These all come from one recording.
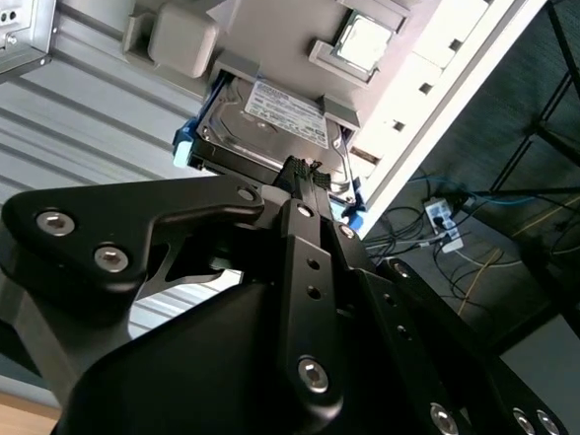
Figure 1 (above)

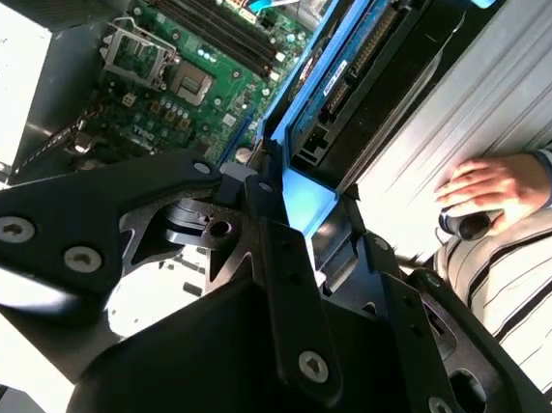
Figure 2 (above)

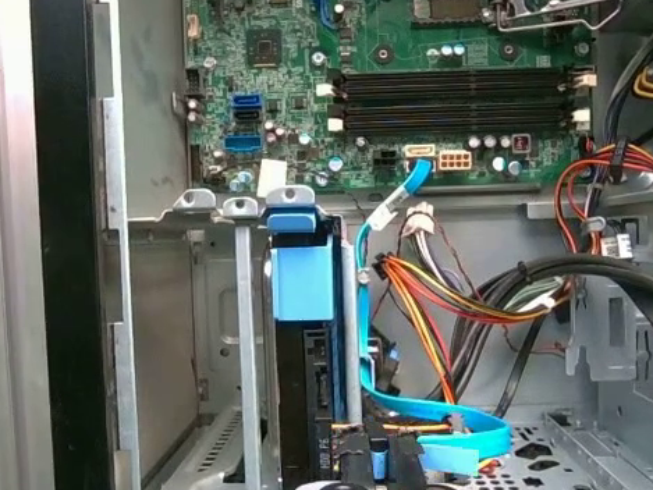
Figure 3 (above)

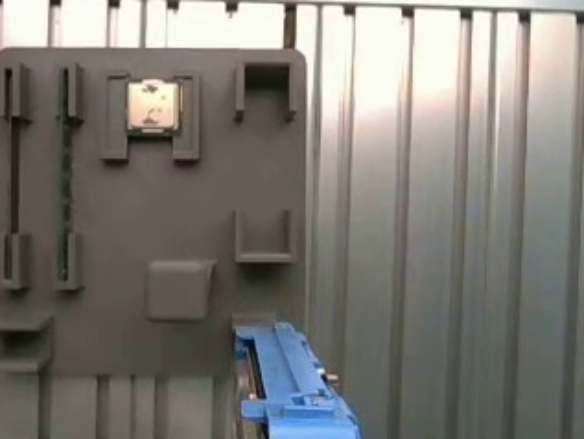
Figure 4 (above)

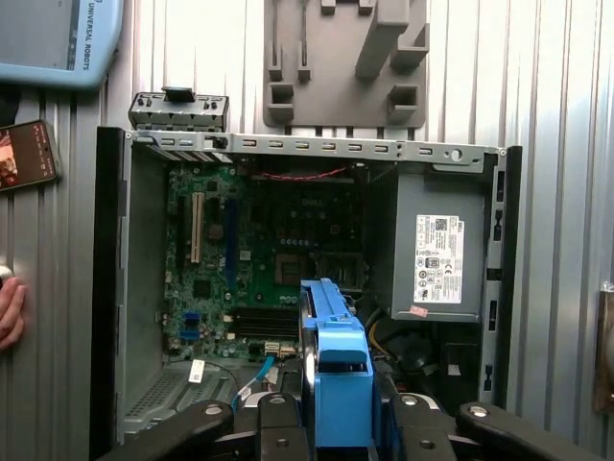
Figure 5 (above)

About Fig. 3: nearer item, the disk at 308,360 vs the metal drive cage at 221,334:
disk
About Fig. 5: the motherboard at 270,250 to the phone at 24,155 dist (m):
0.332
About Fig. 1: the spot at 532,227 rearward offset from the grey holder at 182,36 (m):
1.145
